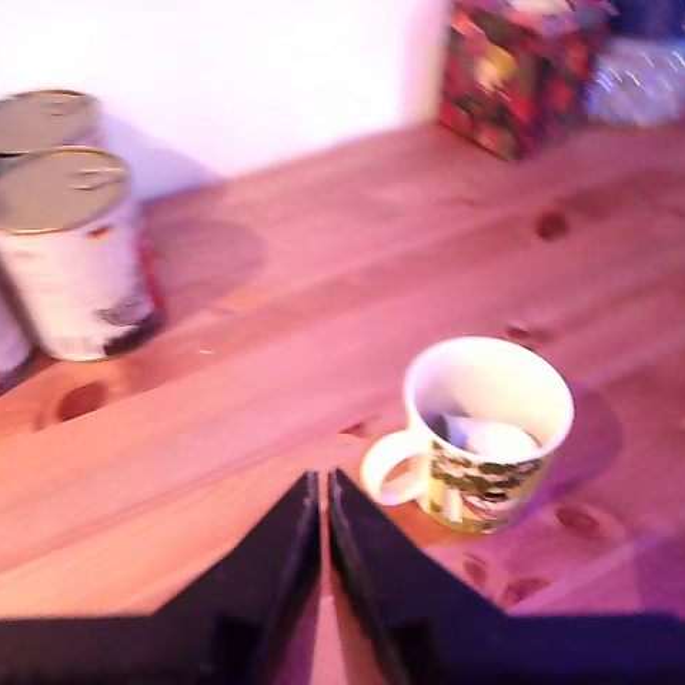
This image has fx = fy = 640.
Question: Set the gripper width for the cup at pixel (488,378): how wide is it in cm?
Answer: 7.4

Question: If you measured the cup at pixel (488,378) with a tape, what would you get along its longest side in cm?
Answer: 10.5

